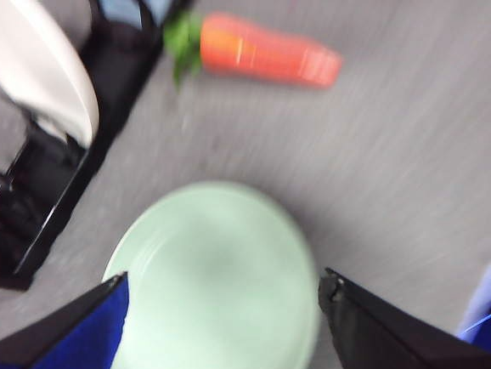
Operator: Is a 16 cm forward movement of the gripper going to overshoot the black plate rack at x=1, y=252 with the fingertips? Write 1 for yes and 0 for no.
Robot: 0
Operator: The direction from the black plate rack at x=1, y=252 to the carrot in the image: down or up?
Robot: Up
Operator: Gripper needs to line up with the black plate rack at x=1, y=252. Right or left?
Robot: Left
